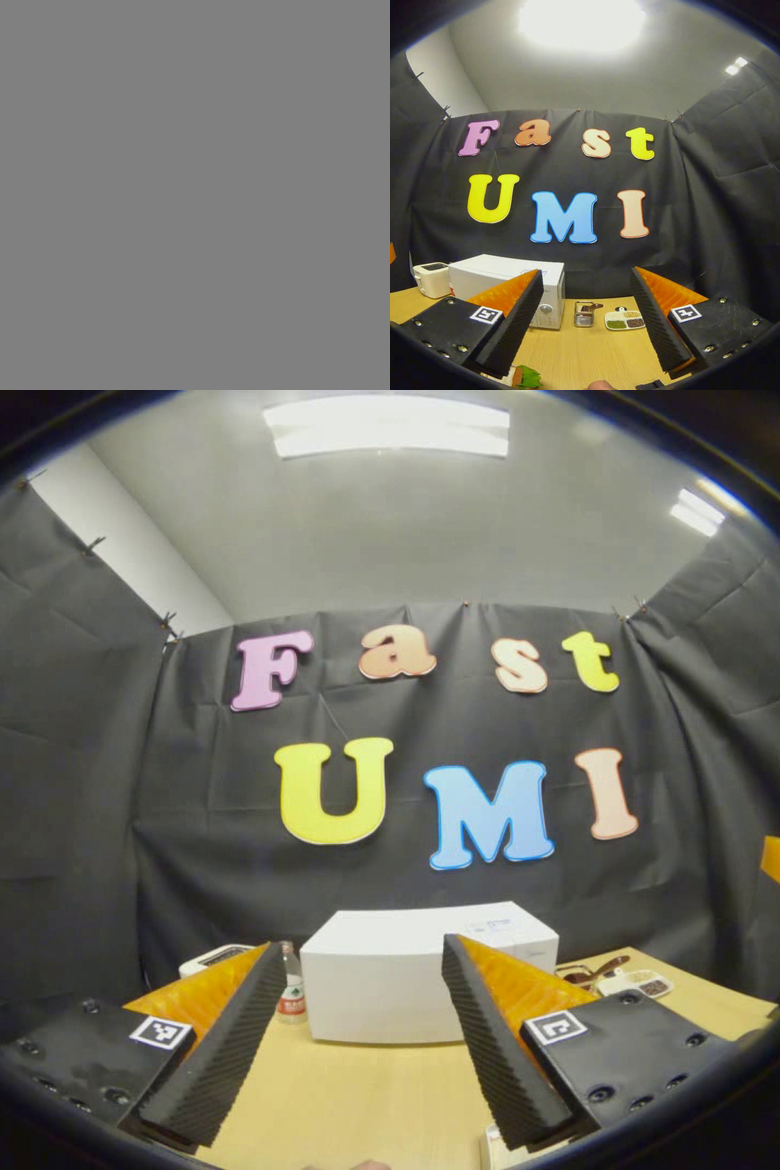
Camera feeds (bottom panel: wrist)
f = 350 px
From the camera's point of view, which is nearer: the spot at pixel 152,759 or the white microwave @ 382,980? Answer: That's the white microwave @ 382,980.
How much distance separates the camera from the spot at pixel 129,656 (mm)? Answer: It's roughly 901mm from the lens.
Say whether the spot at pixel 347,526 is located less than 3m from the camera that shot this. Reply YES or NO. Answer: YES
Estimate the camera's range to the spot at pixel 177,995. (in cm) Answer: That's 7.9cm.
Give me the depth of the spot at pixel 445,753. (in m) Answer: It's roughly 1.009m from the lens.
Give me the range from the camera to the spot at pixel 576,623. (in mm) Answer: 1193mm or so.
